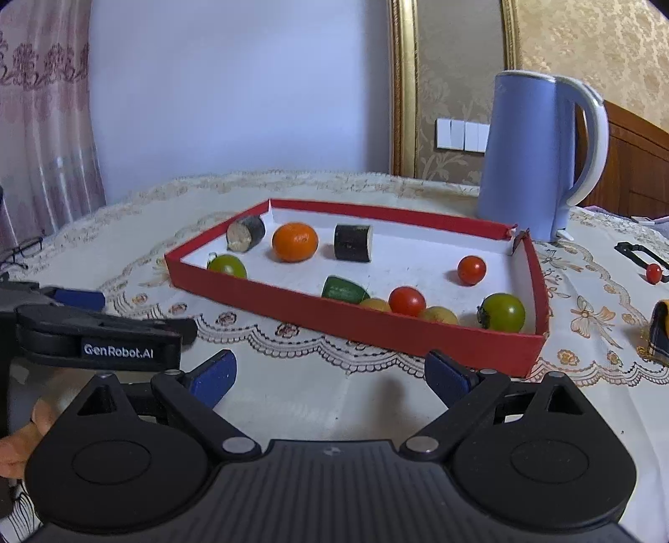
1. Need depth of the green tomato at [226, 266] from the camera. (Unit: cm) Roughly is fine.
Looks like 25 cm.
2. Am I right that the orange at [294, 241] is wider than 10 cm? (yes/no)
no
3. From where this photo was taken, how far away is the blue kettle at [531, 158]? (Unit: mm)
Looks like 319 mm.
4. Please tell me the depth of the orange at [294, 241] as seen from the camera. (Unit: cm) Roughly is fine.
30 cm.
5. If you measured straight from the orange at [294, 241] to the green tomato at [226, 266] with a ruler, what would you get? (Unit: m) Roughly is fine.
It's about 0.07 m.
